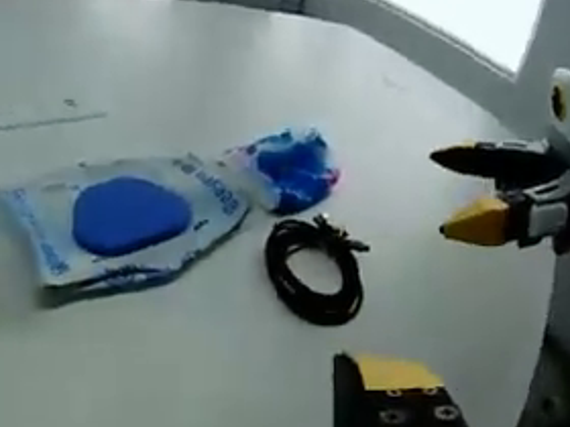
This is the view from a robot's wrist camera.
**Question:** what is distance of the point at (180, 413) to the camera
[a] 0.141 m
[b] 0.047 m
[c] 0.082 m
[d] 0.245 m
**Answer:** d

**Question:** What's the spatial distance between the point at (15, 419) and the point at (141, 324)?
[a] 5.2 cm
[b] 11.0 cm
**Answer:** b

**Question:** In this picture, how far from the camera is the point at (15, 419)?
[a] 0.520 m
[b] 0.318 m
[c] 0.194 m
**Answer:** c

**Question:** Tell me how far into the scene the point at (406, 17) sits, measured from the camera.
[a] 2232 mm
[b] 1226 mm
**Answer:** a

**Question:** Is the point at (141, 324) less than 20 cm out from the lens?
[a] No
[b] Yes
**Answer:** a

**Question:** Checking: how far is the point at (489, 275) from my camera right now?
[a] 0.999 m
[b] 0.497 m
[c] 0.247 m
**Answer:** b

